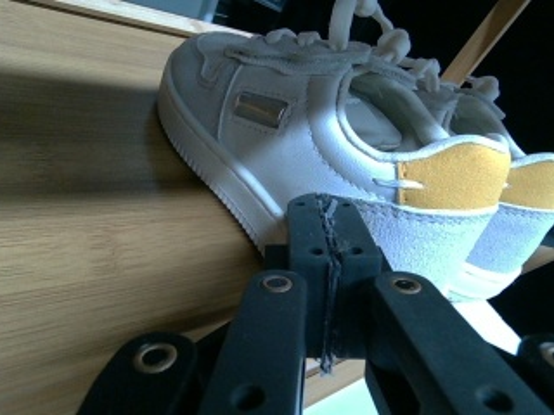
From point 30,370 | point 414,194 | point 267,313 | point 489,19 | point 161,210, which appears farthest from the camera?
point 489,19

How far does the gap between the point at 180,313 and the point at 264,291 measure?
5.3 cm

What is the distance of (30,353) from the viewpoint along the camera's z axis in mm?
89

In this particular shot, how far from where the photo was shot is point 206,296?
4.72 inches

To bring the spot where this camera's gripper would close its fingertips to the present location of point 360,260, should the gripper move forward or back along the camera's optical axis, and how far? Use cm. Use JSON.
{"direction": "back", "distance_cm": 3.6}

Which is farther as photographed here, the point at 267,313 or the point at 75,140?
the point at 75,140

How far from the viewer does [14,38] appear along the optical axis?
166mm

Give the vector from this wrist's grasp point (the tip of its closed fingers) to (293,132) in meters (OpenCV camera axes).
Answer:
(-0.008, -0.032, 0.007)

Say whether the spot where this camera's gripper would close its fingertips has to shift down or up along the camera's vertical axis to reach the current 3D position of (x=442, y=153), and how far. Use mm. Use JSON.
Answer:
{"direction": "up", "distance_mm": 23}

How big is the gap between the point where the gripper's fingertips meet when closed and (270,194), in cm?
2.3

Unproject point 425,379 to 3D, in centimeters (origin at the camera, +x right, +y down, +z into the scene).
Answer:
(2.1, 2.5, 5.3)

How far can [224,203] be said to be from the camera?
0.15 metres

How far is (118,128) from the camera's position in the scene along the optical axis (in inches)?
6.16

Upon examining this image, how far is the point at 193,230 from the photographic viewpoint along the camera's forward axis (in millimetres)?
137

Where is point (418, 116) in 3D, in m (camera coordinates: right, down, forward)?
(0.050, -0.032, 0.132)

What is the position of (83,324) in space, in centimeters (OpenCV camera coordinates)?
(-5.0, 3.0, 9.9)

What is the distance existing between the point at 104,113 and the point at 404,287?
141mm

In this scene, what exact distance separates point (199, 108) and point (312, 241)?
3.26 inches

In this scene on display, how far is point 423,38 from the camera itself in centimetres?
116.5

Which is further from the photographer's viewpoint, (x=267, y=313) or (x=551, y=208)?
(x=551, y=208)

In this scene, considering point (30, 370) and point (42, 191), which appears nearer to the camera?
point (30, 370)

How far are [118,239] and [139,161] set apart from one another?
1.57 inches

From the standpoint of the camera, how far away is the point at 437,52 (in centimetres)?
113.5

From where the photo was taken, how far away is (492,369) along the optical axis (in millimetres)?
50

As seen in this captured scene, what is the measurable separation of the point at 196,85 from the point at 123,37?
89mm

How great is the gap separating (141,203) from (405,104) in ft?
0.33

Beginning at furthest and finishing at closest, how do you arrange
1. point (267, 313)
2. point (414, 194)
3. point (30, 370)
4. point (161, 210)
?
1. point (161, 210)
2. point (414, 194)
3. point (30, 370)
4. point (267, 313)
